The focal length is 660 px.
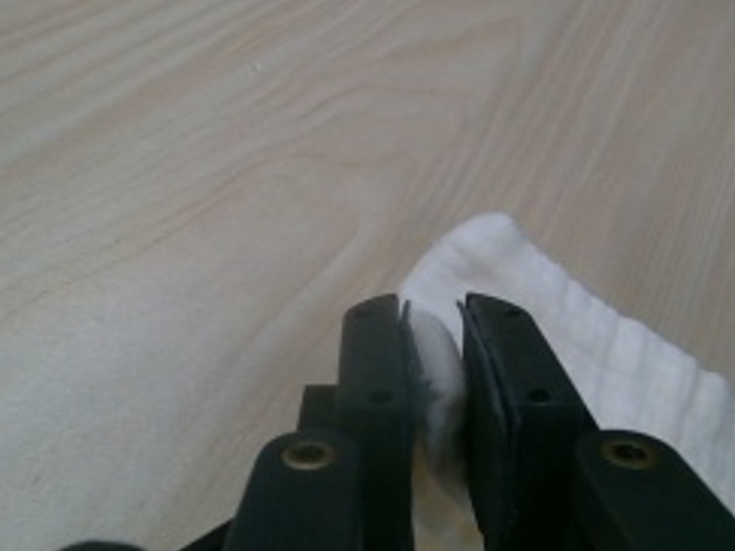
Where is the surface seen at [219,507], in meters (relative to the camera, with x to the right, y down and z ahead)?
(-0.027, 0.042, 0.116)

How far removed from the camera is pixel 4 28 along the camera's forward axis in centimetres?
14.9

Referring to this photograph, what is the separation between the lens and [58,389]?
0.115m

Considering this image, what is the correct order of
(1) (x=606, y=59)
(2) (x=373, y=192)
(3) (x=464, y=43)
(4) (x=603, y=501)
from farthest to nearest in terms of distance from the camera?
(1) (x=606, y=59) > (3) (x=464, y=43) > (2) (x=373, y=192) > (4) (x=603, y=501)

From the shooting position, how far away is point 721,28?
32.5cm

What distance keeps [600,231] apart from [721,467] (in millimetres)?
80

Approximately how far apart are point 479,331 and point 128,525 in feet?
0.221

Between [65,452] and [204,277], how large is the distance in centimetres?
4.4

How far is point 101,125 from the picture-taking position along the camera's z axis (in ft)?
0.482

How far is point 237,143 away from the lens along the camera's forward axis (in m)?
0.160

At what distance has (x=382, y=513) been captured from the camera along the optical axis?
0.073 meters

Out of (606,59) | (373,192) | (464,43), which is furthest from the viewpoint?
(606,59)

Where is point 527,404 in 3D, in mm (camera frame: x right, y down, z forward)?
(18, 15, 73)

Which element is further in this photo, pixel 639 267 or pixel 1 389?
pixel 639 267

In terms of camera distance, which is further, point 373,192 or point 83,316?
point 373,192

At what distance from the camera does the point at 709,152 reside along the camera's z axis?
257 millimetres

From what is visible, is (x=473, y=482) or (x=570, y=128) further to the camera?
(x=570, y=128)

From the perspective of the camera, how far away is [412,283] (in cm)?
13.4

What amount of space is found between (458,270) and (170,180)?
0.066m

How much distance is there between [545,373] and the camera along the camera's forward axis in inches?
3.16

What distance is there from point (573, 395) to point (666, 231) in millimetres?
163

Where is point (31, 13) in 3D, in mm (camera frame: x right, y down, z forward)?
(-78, -60, 154)
